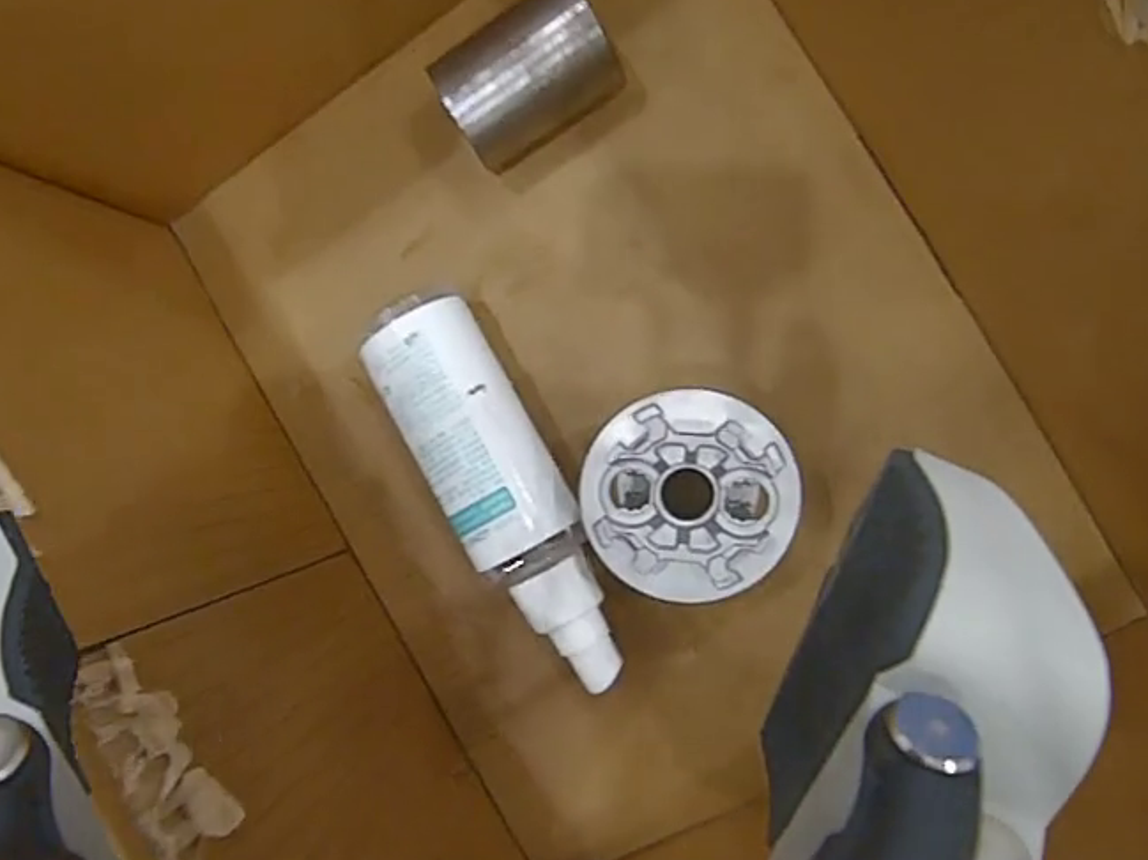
gripper opening for the short metal cylinder:
54 mm
the short metal cylinder distance from lens:
261 mm
far object the white spray bottle vs the box:
the white spray bottle
d(the white spray bottle at [476, 460], the box at [964, 115]):
159 mm
